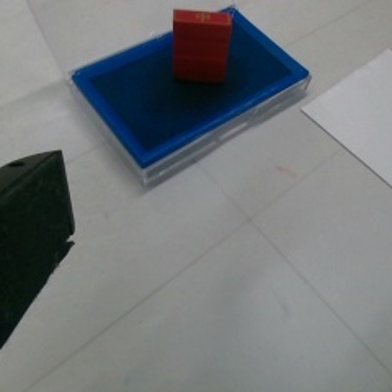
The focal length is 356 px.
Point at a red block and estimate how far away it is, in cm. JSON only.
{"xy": [199, 43], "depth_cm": 20.3}
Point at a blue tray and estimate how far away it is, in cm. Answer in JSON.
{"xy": [146, 123], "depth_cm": 20.7}
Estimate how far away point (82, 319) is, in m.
0.165
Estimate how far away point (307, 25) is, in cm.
29.1
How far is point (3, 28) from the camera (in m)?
0.254
